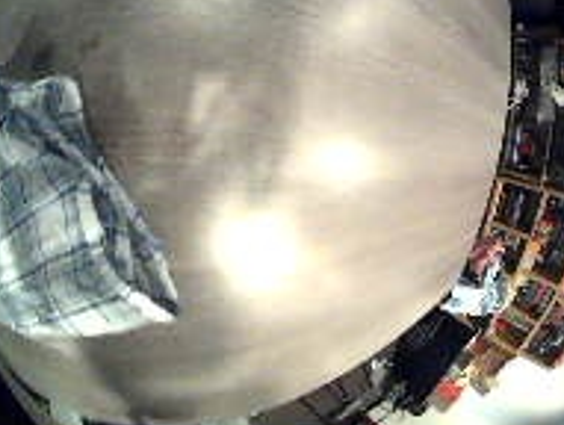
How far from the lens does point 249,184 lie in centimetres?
15.8

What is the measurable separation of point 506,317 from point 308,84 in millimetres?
2585

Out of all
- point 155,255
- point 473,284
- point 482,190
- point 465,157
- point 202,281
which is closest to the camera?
point 155,255

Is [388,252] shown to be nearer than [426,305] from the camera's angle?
Yes

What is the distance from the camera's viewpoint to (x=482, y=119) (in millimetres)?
235

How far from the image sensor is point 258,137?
146mm

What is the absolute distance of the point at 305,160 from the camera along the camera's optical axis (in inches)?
6.47

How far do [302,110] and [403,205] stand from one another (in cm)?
16.1

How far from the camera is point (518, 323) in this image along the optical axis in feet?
4.033

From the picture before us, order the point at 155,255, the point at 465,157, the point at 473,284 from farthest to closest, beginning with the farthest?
the point at 473,284
the point at 465,157
the point at 155,255

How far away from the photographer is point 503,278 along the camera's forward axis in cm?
93.1

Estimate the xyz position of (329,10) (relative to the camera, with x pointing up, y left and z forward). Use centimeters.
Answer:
(14.7, -2.6, 11.8)

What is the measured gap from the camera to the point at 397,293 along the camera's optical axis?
297 mm

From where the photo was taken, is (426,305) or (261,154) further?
(426,305)

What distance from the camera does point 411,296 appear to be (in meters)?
0.324

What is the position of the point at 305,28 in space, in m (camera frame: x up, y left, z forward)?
(0.127, -0.009, 0.121)

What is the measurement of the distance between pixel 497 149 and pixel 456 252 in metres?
0.229

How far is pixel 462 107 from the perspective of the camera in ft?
0.676

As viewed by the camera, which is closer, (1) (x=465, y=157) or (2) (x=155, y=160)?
(2) (x=155, y=160)

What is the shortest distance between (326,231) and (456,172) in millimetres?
223

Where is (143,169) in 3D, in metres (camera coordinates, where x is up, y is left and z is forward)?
(0.022, 0.088, 0.131)

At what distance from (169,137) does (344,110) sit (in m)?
0.127

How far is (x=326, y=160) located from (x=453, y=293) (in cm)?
132.6
